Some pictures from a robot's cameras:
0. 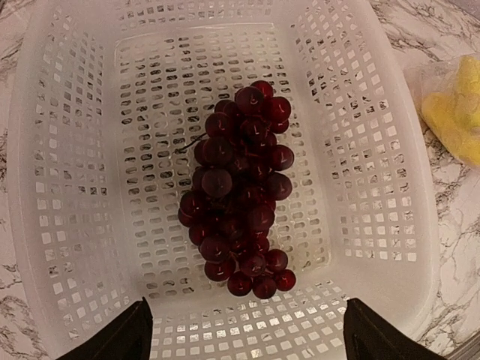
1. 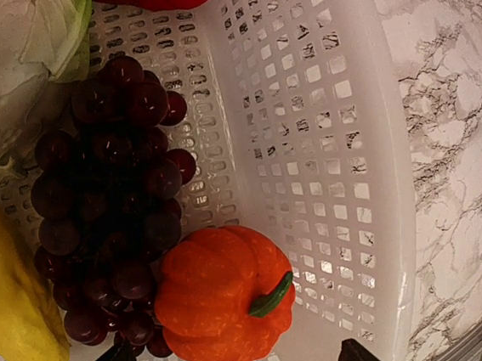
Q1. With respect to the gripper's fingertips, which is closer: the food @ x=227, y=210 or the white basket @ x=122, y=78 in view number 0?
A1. the food

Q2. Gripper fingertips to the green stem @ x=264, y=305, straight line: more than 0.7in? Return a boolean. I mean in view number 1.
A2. true

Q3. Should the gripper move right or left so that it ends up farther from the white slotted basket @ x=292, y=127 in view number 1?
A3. left

